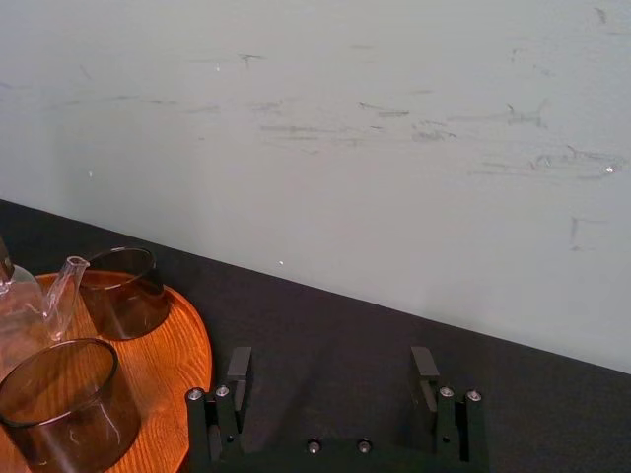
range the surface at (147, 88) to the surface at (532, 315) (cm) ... 43.8
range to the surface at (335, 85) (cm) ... 31.8
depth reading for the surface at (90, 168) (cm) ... 52.2
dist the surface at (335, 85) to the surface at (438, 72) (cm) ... 8.2
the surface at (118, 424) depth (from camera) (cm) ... 24.0
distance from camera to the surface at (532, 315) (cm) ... 32.8
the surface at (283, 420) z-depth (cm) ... 27.3
